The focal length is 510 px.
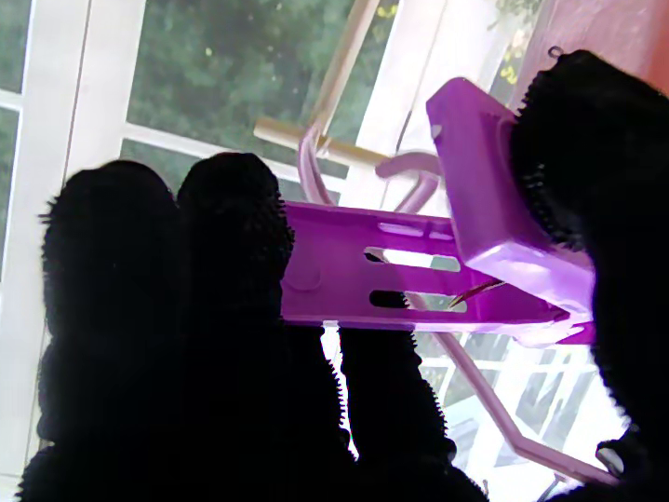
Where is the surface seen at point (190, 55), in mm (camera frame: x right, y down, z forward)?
(-130, -177, 462)

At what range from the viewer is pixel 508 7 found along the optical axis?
0.517 metres

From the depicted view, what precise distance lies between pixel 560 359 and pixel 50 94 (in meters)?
0.697

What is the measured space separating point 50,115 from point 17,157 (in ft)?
0.165

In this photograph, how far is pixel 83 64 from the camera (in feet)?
1.462

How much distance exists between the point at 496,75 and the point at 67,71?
426mm

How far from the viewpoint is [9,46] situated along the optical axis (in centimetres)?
42.7

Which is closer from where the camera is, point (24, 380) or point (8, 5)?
point (8, 5)

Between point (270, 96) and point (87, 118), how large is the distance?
0.547 ft

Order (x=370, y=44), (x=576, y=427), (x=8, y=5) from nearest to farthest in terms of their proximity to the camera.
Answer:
(x=8, y=5) → (x=370, y=44) → (x=576, y=427)

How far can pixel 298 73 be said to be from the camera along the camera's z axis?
0.492m

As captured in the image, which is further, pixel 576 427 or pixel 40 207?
pixel 576 427

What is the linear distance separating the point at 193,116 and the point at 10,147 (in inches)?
6.40

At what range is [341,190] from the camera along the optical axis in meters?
0.560

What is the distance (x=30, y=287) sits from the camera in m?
0.511

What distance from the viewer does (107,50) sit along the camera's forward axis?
0.446 metres

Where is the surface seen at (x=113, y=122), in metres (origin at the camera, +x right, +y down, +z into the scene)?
(-0.203, -0.118, 0.470)

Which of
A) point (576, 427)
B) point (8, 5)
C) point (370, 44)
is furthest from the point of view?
point (576, 427)

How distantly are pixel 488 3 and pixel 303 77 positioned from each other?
0.203 metres

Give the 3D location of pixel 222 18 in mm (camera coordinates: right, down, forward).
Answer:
(-99, -207, 455)

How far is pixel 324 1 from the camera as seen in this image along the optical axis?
472mm

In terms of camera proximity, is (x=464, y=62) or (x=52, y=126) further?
(x=464, y=62)

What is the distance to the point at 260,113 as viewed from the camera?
49.7 centimetres
